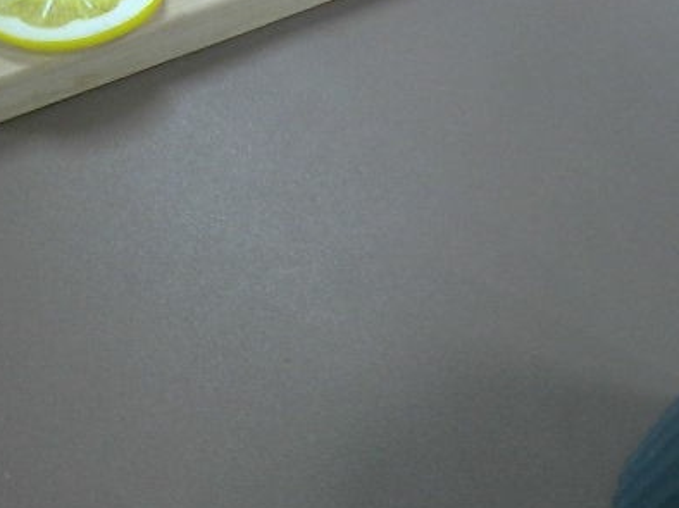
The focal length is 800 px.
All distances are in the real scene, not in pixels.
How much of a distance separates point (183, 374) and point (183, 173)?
66mm

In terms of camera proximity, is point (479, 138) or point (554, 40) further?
point (554, 40)

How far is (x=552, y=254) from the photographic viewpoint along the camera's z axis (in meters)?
0.23

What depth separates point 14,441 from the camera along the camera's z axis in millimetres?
193

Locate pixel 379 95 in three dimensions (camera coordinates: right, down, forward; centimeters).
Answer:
(1.4, -5.3, 26.6)

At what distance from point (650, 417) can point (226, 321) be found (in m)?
0.12

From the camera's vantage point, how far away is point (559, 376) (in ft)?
0.69

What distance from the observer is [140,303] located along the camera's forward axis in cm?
21.6

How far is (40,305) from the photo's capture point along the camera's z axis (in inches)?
8.43

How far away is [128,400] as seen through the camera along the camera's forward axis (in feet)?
0.66

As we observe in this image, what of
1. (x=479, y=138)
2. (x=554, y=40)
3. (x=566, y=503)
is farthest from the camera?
(x=554, y=40)

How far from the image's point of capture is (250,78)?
0.873 ft

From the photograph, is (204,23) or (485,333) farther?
(204,23)

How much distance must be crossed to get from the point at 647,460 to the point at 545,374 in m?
0.04

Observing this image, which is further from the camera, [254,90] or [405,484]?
[254,90]

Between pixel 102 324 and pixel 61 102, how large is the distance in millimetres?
80

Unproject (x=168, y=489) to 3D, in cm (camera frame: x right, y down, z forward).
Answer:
(-3.9, 5.4, 18.9)

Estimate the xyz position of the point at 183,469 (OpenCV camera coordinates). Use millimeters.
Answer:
(-36, 50, 192)

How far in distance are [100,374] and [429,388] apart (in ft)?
0.27

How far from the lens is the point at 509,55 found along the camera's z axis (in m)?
0.28

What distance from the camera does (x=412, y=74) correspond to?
10.75 inches

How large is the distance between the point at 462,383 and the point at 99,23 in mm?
147

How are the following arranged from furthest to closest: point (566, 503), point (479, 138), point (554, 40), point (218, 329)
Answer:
point (554, 40), point (479, 138), point (218, 329), point (566, 503)
